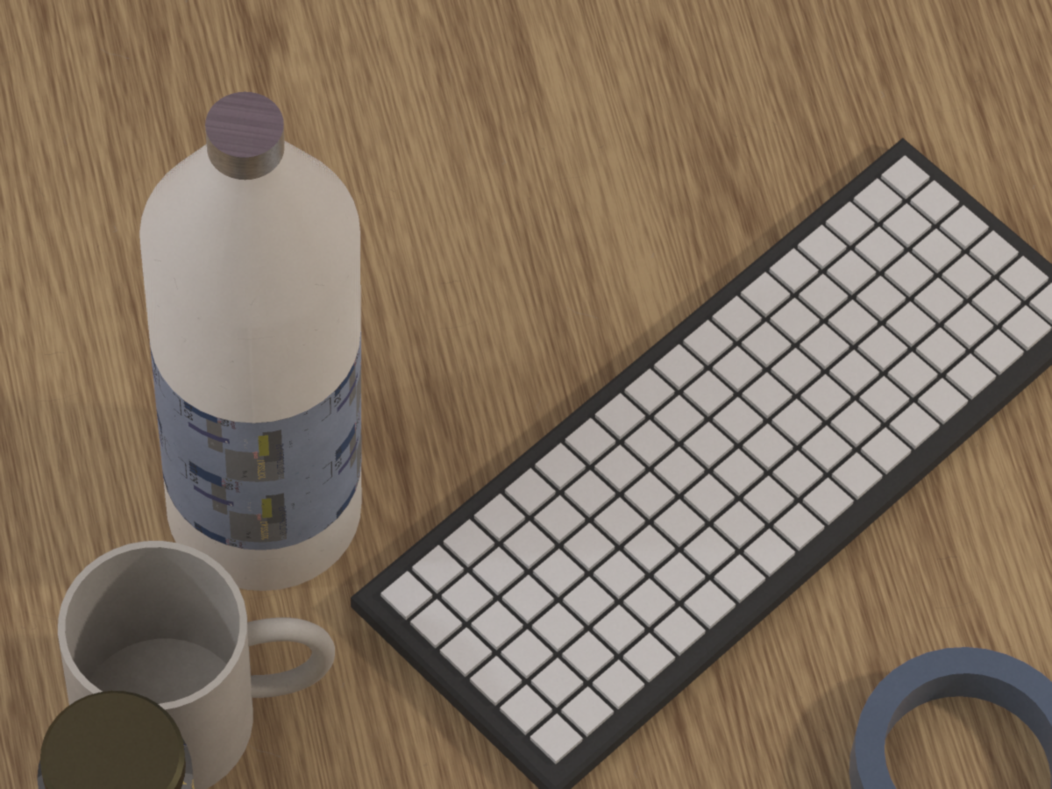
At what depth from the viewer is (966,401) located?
1766 millimetres

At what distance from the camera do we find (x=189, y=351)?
1553mm

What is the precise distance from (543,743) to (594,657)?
0.155 feet

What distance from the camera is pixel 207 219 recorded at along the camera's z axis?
4.925 ft

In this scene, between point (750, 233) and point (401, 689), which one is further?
point (750, 233)

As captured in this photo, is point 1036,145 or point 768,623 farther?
point 1036,145

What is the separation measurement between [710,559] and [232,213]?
332 mm

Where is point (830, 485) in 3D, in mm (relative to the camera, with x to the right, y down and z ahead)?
(137, 41, 1742)

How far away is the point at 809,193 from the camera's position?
72.38 inches

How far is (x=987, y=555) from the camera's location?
1747 millimetres

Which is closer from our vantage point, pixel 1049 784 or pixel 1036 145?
pixel 1049 784

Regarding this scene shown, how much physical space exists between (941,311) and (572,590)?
226 mm

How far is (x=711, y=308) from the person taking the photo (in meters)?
1.789

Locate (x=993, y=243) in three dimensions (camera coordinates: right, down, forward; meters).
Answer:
(0.219, -0.071, 1.808)

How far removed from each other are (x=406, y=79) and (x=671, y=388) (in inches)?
8.58

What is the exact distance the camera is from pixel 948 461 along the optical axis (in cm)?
177.0

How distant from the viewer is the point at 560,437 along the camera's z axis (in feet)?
5.750
